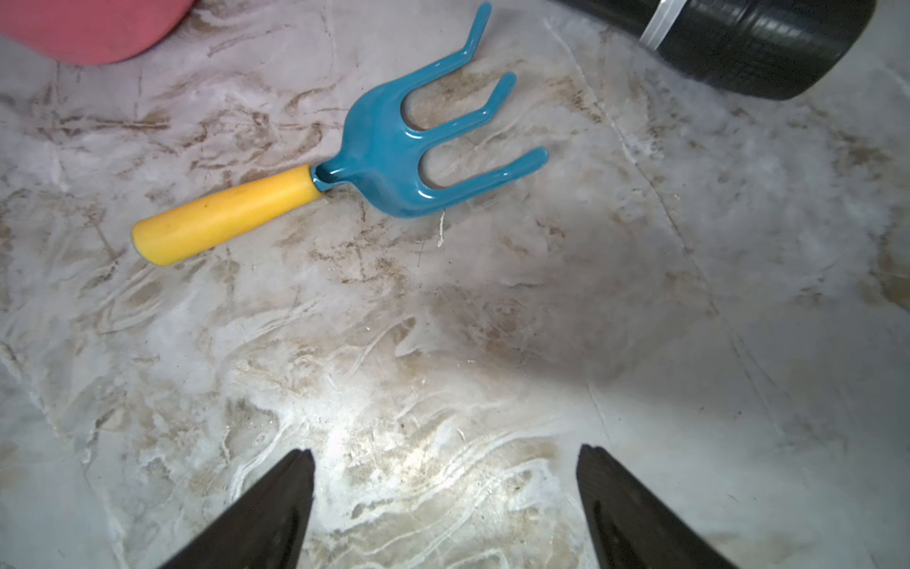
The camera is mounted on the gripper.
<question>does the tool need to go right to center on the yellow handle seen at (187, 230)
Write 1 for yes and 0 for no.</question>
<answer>0</answer>
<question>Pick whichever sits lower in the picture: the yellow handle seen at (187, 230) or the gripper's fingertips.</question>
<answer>the gripper's fingertips</answer>
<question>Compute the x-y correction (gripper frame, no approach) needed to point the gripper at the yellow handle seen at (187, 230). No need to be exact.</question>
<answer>14 cm to the left / 4 cm up</answer>
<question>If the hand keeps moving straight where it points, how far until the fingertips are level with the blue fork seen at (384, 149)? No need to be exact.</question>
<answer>12 cm</answer>
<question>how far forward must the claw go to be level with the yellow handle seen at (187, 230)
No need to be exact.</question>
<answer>10 cm</answer>
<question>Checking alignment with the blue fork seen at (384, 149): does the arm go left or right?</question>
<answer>left</answer>
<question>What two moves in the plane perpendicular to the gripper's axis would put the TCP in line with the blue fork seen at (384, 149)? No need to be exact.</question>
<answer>4 cm to the left / 7 cm up</answer>
